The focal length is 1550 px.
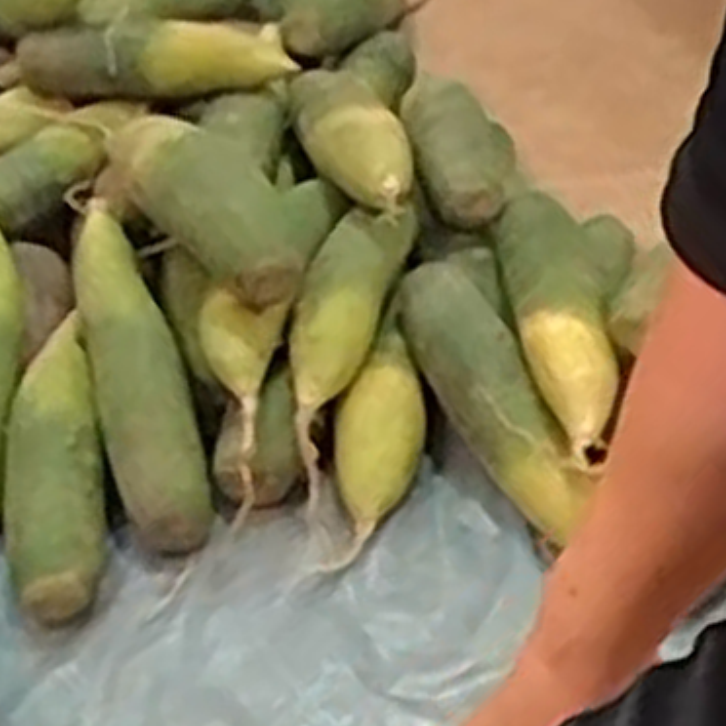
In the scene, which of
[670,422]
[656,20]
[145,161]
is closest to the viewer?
[670,422]

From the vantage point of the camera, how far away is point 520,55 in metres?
1.29

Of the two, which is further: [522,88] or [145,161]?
[522,88]

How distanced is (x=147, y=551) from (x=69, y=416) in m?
0.09

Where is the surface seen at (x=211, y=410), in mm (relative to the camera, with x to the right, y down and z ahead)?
(-92, 29, 947)

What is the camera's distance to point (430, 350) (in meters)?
0.92

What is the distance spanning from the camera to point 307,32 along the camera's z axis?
1.19 m

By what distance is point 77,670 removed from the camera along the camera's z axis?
0.84 m

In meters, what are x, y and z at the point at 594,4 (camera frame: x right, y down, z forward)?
(0.206, -0.319, 1.380)

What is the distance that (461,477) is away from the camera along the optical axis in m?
0.94

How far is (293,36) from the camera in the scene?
46.31 inches

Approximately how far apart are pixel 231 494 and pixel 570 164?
417 millimetres

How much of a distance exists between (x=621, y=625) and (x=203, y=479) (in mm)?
416

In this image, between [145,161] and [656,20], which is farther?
[656,20]

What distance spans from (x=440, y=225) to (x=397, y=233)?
0.158 ft

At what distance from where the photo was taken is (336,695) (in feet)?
2.68

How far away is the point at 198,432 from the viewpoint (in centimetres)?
90.8

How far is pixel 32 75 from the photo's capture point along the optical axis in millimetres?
1082

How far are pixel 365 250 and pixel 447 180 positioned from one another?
0.235 feet

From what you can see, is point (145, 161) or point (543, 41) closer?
point (145, 161)

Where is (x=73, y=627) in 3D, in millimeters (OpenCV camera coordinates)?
(-160, 146, 864)

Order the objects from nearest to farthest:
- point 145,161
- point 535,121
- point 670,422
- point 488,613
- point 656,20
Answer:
point 670,422
point 488,613
point 145,161
point 535,121
point 656,20

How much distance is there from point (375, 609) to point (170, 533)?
0.13 meters
